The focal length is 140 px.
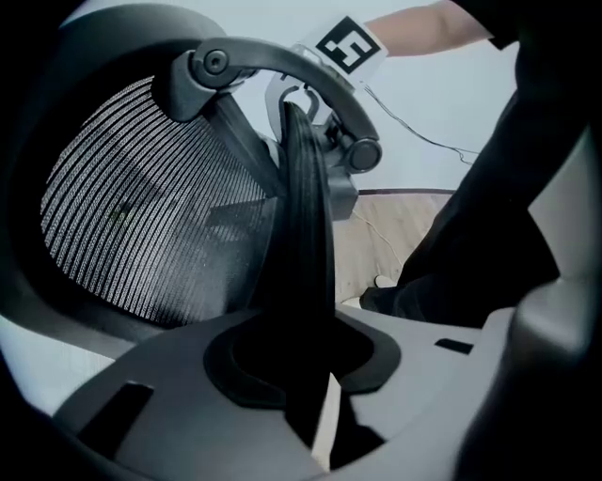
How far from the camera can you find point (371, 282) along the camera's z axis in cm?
97.7

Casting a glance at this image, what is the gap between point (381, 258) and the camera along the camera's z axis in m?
1.040

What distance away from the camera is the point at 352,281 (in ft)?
3.304

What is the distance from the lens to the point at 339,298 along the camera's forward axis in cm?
96.9

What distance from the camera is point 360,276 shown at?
101.0 centimetres

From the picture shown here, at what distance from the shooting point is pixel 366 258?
3.492 feet
